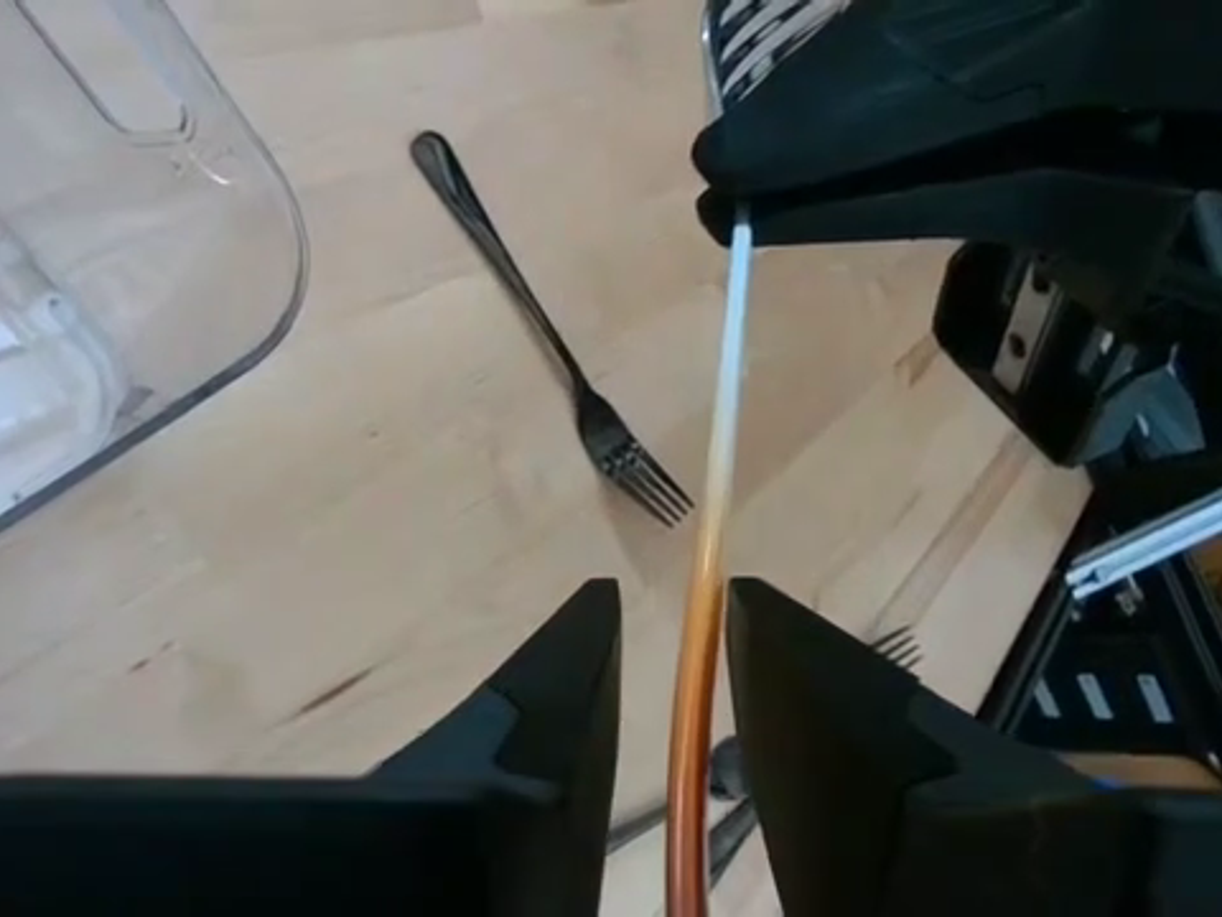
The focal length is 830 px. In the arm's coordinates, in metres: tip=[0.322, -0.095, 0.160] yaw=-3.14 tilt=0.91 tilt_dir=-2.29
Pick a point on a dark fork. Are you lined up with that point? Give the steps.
Dark fork: at (540, 327)
Going straight down, the gripper lands at: (247, 664)
Error right in the image ~ 0.095 m
Error up in the image ~ 0.132 m
Image right, in the arm's axes = (cos(yaw), sin(yaw)) = (cos(-3.14), sin(-3.14)) = (-1.000, -0.002)
Image up, in the arm's axes = (-sin(yaw), cos(yaw)) = (0.002, -1.000)
Move = error right * image right + error up * image up = 0.095 * (-1.000, -0.002) + 0.132 * (0.002, -1.000) = (-0.095, -0.132) m
Goal = tip + move = (0.322, -0.095) + (-0.095, -0.132) = (0.227, -0.227) m
Distance to move = sqrt((-0.095)**2 + (-0.132)**2) = 0.163 m
Lined up (within 0.02 m)? 0.163 >= 0.02, so no
